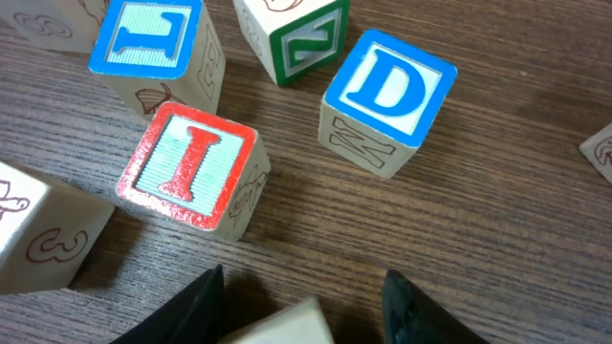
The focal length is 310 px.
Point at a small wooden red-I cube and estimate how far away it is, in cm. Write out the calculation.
Position in the image: (194, 177)
Endpoints: (177, 219), (218, 116)
Span in the image = sqrt((218 - 177)^2 + (219 - 116)^2) = 111 px
Physical span: about 3.1 cm
Distance from the camera = focal length * physical span / span in the image = 310 * 3.1 / 111 = 8.7 cm
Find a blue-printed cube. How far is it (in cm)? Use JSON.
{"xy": [389, 87], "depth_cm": 9.1}
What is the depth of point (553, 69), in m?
0.129
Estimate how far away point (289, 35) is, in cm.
10.4
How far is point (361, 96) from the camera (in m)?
0.090
